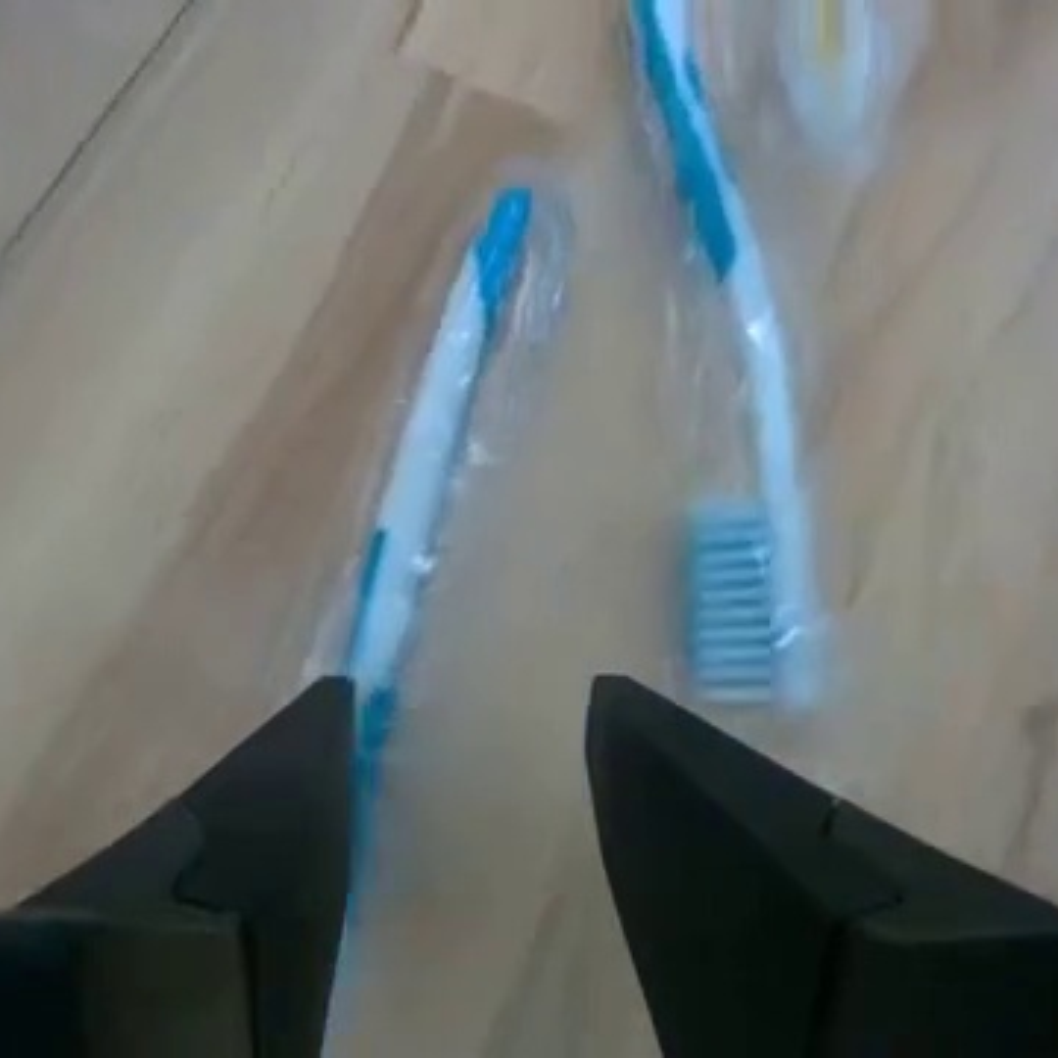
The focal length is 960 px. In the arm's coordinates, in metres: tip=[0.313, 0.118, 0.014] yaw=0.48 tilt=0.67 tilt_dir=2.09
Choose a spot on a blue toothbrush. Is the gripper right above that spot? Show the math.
Blue toothbrush: pixel (424, 442)
Spot straight below the gripper: (479, 731)
Offset right in the image ≈ -0.007 m
Offset up in the image ≈ 0.043 m
Image right, in the arm's axes = (cos(yaw), sin(yaw)) = (cos(0.48), sin(0.48)) = (0.887, 0.462)
Image up, in the arm's axes = (-sin(yaw), cos(yaw)) = (-0.462, 0.887)
Move = offset right × image right + offset up × image up = -0.007 × (0.887, 0.462) + 0.043 × (-0.462, 0.887) = (-0.026, 0.035) m
Goal = tip + move = (0.313, 0.118) + (-0.026, 0.035) = (0.287, 0.153) m
Distance to move = √((-0.026)² + 0.035²) = 0.044 m
Lined up (within 0.02 m)? 0.044 ≥ 0.02, so no
